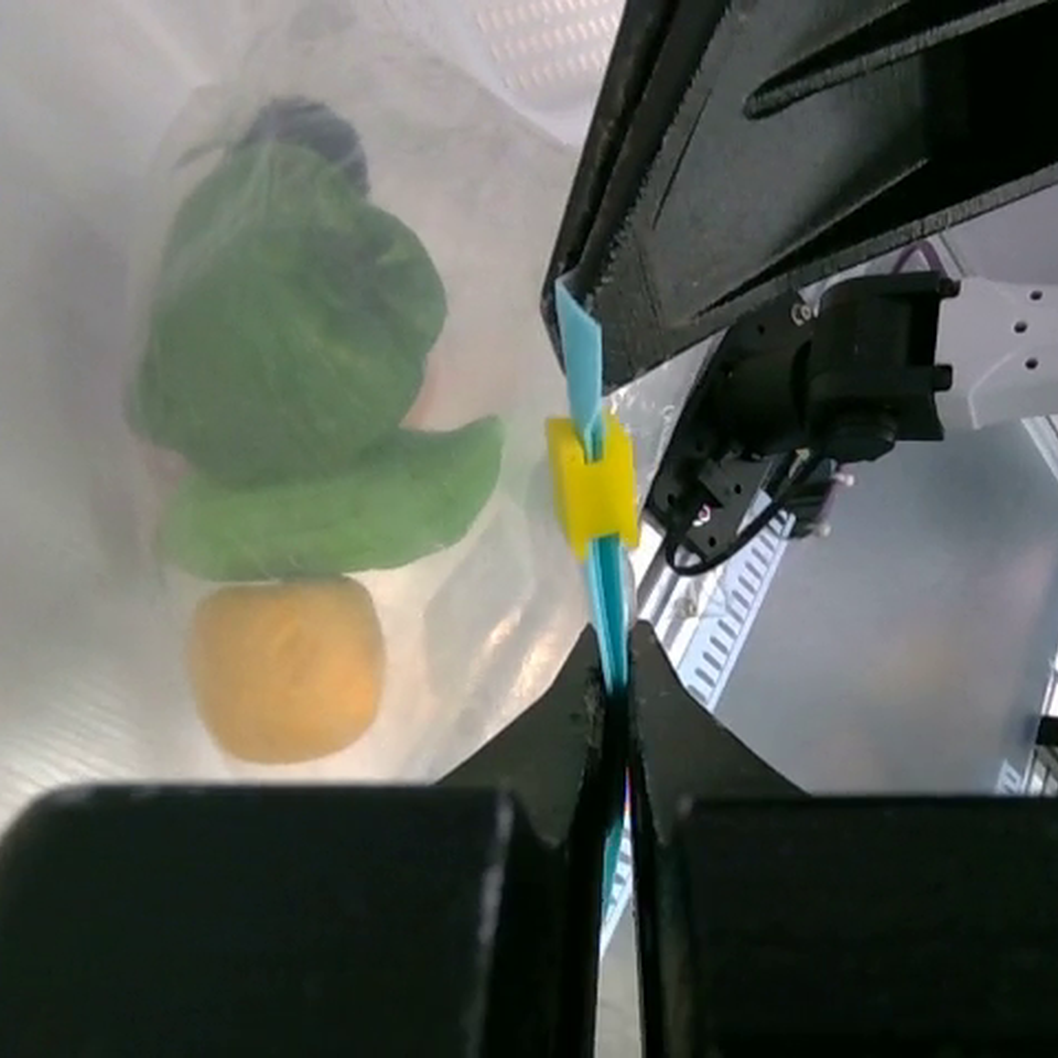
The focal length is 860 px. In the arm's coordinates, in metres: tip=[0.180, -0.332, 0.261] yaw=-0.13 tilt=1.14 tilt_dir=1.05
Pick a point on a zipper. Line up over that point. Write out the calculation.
Zipper: at (602, 596)
Going straight down, the gripper lands at: (223, 638)
Gap right in the image ≈ -0.023 m, after correcting for the viewing angle (in raw pixels, the point is right of the landing spot)
Gap up in the image ≈ 0.006 m
Image right, in the arm's axes = (cos(yaw), sin(yaw)) = (cos(-0.13), sin(-0.13)) = (0.992, -0.130)
Image up, in the arm's axes = (-sin(yaw), cos(yaw)) = (0.130, 0.992)
Move = gap right × image right + gap up × image up = -0.023 × (0.992, -0.130) + 0.006 × (0.130, 0.992) = (-0.022, 0.009) m
Goal = tip + move = (0.180, -0.332) + (-0.022, 0.009) = (0.158, -0.323) m
Distance to move = √((-0.022)² + 0.009²) = 0.024 m
Lined up before moving (within 0.02 m)? 0.024 ≥ 0.02, so no
